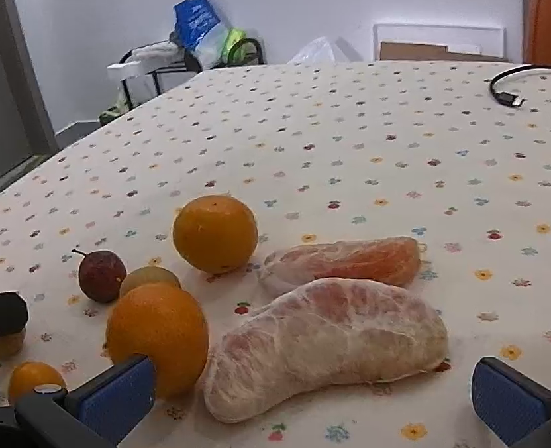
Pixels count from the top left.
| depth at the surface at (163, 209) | 30.4 centimeters |
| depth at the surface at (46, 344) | 21.4 centimeters |
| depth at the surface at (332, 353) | 16.7 centimeters |
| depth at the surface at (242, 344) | 17.1 centimeters |
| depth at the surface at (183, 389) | 16.2 centimeters |
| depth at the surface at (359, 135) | 34.2 centimeters |
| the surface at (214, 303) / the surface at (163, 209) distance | 10.3 centimeters |
